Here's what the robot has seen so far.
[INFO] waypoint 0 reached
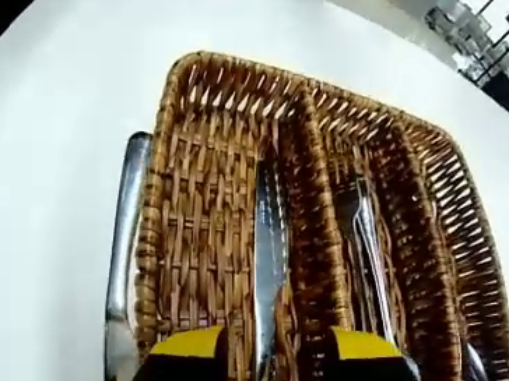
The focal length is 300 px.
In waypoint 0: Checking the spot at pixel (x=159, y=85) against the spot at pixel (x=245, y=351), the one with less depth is the spot at pixel (x=245, y=351).
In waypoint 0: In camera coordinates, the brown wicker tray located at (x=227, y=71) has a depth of 17.3 centimeters.
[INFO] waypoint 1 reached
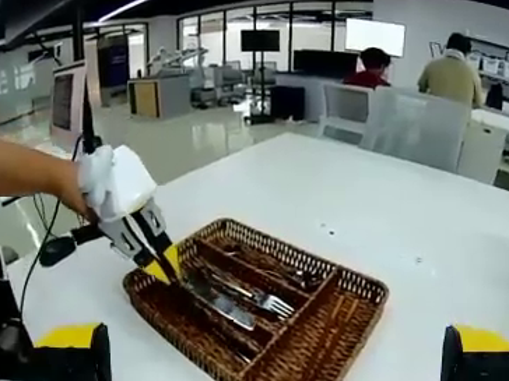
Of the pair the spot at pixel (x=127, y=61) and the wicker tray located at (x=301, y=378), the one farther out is the spot at pixel (x=127, y=61).
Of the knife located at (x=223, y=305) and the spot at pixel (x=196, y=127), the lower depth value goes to the knife located at (x=223, y=305).
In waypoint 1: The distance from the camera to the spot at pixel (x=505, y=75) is 319.0 centimeters.
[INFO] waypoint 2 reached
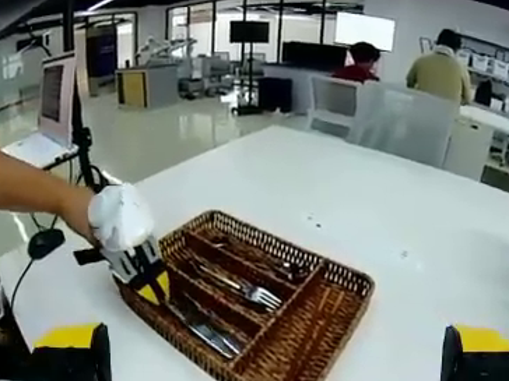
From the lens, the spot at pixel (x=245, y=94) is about 536.3 centimeters away.
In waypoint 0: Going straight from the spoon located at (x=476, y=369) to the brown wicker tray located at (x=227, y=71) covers 28.9 centimeters.
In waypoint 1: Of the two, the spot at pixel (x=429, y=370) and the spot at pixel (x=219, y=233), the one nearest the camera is the spot at pixel (x=429, y=370).
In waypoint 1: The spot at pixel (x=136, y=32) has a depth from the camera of 581.8 centimeters.
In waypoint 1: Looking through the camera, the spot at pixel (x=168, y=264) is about 37.4 centimeters away.
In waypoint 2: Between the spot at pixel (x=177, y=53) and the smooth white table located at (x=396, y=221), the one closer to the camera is the smooth white table located at (x=396, y=221).
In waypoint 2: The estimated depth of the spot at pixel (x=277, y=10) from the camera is 536.8 centimeters.
